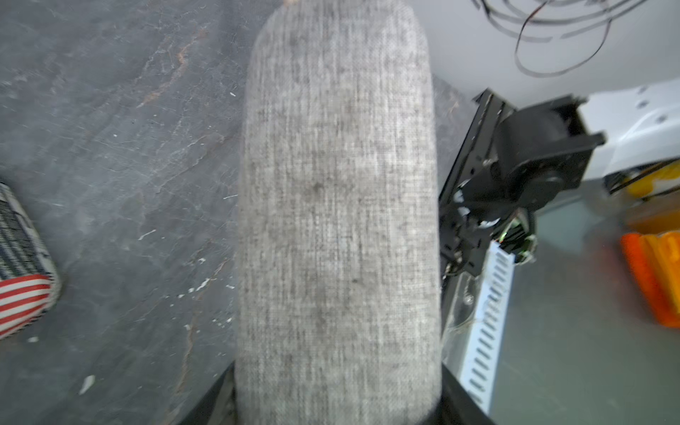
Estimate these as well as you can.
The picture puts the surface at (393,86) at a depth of 0.064 metres.
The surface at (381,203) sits 0.062 metres from the camera.
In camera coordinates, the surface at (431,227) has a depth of 0.066 metres.
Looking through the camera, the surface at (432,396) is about 0.066 metres away.
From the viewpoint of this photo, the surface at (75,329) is 0.194 metres away.
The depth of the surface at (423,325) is 0.064 metres.
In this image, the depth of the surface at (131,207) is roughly 0.243 metres.
